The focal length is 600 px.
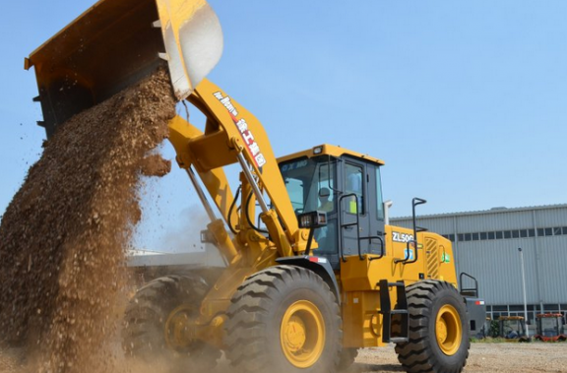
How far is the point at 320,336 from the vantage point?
6496 mm

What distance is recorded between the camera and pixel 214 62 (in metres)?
6.21

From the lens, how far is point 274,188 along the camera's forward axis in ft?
23.3

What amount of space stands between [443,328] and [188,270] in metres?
3.67

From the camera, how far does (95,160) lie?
18.1 ft

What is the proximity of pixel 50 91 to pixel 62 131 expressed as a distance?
0.63 m

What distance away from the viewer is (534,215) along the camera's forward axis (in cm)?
3184

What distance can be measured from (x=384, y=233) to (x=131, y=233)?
4.14 metres

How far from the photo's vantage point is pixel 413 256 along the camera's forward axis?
9.16 m

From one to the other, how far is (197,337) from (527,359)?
7.92 metres

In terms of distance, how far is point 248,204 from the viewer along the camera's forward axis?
7420 millimetres

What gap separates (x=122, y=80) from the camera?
6.55 m

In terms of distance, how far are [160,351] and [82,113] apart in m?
2.87

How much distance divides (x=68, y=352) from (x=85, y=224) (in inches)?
43.0

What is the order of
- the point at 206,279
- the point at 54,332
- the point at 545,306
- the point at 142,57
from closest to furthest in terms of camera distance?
the point at 54,332
the point at 142,57
the point at 206,279
the point at 545,306

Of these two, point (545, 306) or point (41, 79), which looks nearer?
point (41, 79)

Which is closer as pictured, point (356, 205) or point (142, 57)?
point (142, 57)

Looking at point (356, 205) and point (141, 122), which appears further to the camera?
point (356, 205)

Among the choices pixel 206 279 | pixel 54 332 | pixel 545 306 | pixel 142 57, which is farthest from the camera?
pixel 545 306

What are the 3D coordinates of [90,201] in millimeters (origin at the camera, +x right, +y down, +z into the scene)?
(-1733, 132, 5312)

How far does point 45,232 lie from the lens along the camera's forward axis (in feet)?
18.2

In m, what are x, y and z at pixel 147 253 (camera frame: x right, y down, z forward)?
(-1.70, 0.84, 7.42)

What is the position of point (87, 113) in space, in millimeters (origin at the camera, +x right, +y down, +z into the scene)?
(-2118, -785, 6389)
